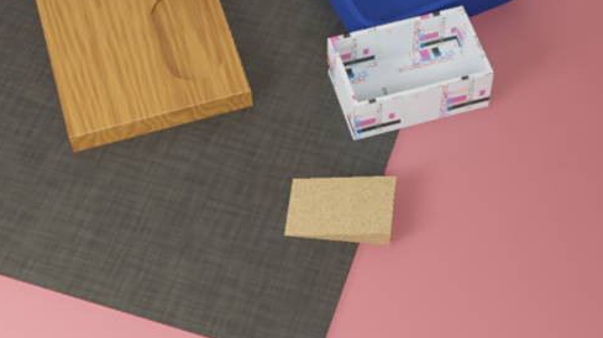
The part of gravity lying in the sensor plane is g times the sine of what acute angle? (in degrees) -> 32
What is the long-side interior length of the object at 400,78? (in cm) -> 9.8
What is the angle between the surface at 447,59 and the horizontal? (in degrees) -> 0
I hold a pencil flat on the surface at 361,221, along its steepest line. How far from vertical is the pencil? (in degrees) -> 77
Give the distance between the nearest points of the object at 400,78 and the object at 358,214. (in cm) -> 3.8
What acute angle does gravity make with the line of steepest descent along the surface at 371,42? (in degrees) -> 0
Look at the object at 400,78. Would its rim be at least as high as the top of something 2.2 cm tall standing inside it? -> Yes
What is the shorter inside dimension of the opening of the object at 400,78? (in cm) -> 5.8
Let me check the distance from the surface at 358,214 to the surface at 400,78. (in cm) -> 12.8
